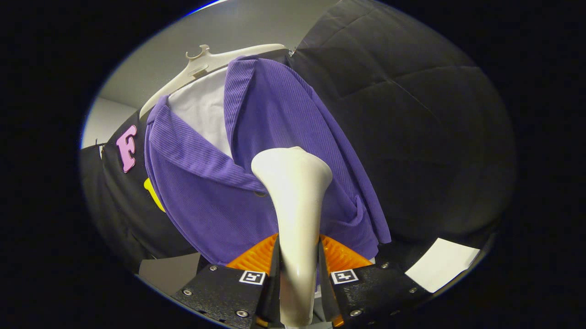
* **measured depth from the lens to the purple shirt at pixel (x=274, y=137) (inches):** 7.5
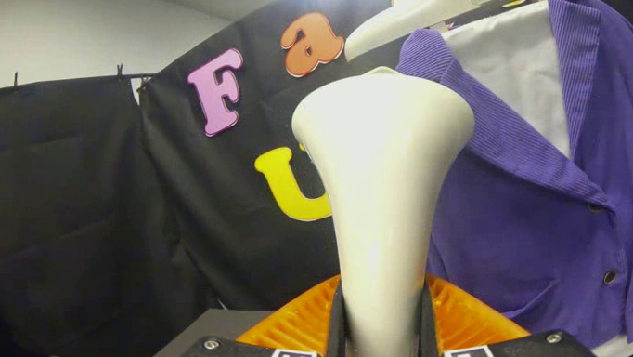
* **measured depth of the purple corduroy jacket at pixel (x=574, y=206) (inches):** 8.9
